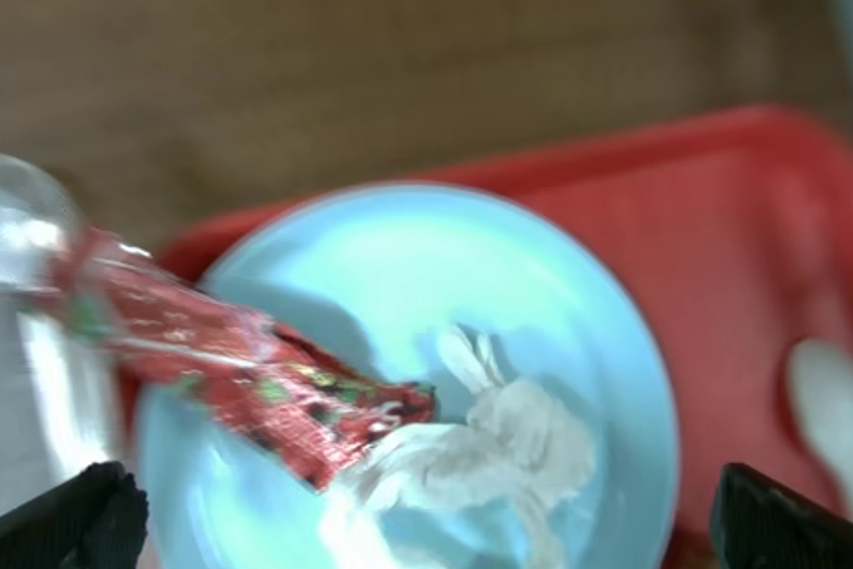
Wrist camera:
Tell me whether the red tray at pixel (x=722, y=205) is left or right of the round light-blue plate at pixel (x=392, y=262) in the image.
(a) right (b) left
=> (a)
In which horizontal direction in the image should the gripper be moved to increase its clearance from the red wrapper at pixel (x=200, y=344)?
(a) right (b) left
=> (a)
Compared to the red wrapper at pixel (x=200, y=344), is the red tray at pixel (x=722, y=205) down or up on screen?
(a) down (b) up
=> (b)
